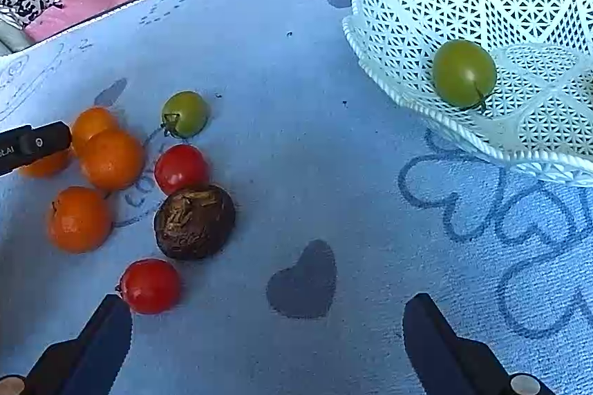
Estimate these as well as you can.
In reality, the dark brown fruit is 3.9 centimetres wide.
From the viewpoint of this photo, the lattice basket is 20.8 centimetres away.
